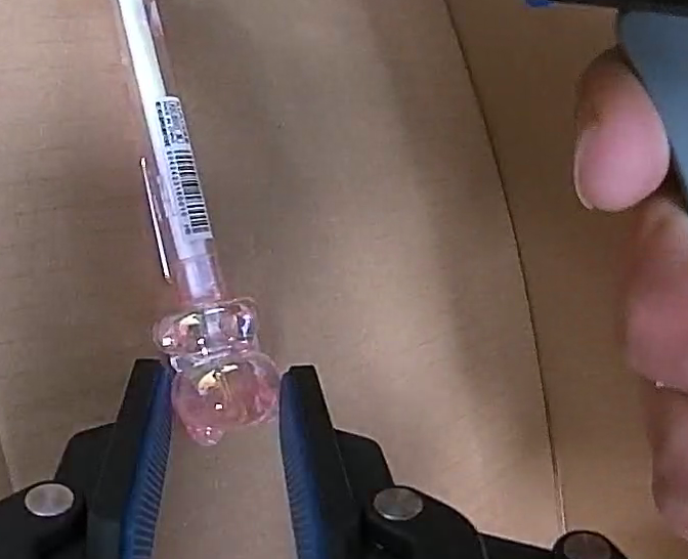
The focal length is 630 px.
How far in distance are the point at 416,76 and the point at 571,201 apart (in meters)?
0.06

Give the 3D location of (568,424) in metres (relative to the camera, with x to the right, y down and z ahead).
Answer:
(0.080, 0.051, 0.207)

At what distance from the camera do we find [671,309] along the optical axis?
7.6 cm

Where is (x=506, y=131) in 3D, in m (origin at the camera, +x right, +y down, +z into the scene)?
(0.056, -0.048, 0.204)

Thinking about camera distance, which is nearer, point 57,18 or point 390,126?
point 57,18

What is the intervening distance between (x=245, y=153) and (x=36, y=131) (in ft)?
0.17

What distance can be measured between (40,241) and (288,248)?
2.38 inches

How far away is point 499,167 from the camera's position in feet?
0.69

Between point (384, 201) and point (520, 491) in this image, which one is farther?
point (520, 491)

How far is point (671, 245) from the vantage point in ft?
0.25

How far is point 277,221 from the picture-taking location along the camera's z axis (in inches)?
6.02

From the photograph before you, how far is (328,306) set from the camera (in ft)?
0.52

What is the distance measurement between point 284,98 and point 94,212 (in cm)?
6.0

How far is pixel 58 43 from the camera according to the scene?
0.12 metres

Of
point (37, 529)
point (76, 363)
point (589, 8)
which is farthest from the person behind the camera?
point (589, 8)

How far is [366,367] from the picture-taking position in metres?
0.17

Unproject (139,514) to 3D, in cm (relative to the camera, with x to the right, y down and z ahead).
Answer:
(-2.7, 3.3, 8.0)

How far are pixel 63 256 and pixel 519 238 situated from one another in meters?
0.15

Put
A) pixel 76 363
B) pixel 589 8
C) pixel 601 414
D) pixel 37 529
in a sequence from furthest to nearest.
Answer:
pixel 601 414 → pixel 589 8 → pixel 76 363 → pixel 37 529

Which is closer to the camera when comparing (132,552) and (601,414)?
(132,552)

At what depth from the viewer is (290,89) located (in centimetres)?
15.9

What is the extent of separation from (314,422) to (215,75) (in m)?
0.09

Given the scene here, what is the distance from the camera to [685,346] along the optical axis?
0.08 m
